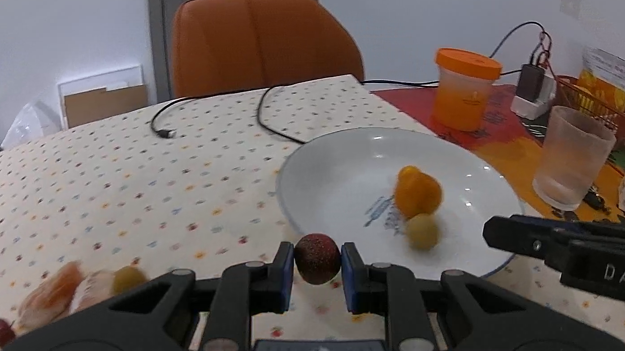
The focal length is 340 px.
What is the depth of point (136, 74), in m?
1.41
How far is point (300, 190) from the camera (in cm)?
27.1
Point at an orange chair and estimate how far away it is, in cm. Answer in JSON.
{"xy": [260, 43], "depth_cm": 68.4}
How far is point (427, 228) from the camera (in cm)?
23.6
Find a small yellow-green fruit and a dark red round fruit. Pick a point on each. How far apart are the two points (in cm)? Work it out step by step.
Small yellow-green fruit: at (423, 232), depth ~ 23.6 cm
Dark red round fruit: at (317, 258), depth ~ 13.7 cm
Difference across the image ~ 7.8 cm
Depth difference = 23.6 - 13.7 = 9.9 cm
Total distance = sqrt(difference across the image**2 + depth difference**2) = sqrt(7.8**2 + 9.9**2) = 12.6 cm
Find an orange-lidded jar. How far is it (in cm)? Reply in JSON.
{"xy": [464, 92], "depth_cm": 43.1}
